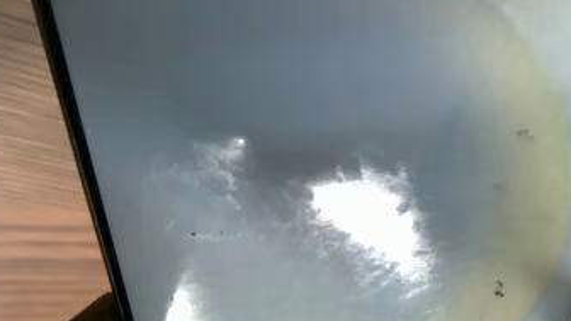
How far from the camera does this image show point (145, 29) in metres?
0.065

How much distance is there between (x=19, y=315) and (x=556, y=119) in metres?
0.305

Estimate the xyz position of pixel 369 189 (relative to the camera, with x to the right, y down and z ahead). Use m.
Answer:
(0.012, 0.004, 0.076)

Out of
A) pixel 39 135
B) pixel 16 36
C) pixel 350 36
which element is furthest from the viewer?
pixel 39 135

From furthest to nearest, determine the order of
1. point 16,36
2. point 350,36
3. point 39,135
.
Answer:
point 39,135 > point 16,36 > point 350,36

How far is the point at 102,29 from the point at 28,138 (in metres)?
0.203

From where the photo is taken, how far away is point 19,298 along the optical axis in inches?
11.73

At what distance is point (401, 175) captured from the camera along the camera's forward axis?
0.075m

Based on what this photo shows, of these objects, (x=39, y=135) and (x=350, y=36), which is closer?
(x=350, y=36)

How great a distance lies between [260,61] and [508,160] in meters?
0.036

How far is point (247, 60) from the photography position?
0.067 m

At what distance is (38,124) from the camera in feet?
0.805

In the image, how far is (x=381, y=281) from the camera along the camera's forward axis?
8.5cm

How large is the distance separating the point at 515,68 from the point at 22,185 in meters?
0.245

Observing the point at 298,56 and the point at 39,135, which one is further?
the point at 39,135

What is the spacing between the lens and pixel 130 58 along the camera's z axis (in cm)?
6.7

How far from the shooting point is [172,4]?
6.3 cm

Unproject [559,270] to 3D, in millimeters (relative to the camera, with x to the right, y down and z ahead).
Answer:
(43, 17, 84)

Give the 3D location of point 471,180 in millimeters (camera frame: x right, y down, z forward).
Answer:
(26, 3, 75)

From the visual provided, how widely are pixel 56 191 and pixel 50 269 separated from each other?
0.164ft

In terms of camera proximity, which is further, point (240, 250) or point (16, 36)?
point (16, 36)

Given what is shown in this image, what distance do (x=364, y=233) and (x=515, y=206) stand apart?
2.2cm

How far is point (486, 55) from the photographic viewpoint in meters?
0.065
